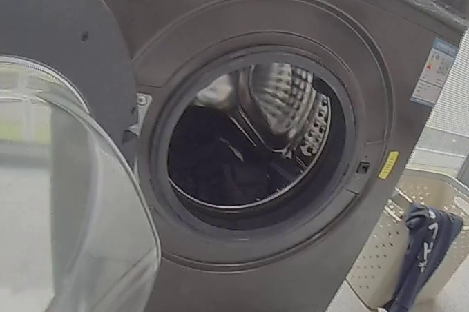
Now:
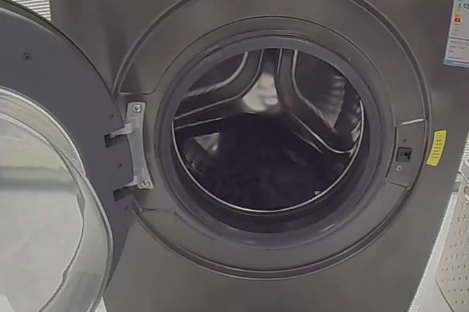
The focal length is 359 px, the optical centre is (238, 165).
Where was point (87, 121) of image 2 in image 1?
[115, 114]
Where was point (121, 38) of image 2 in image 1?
[145, 23]
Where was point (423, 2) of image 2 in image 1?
[408, 47]
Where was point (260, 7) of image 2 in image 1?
[287, 24]
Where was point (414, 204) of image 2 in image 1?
[360, 208]
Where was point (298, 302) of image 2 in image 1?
[249, 291]
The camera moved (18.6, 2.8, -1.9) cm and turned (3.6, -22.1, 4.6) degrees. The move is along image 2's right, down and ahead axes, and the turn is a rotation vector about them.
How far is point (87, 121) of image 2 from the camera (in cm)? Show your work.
Same point in image 1: (115, 114)
Lens distortion: too large to triangulate
Depth by eye ≈ 39.2 cm
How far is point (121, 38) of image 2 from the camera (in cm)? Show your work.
Same point in image 1: (145, 23)
Lens distortion: too large to triangulate
Depth by eye ≈ 42.9 cm
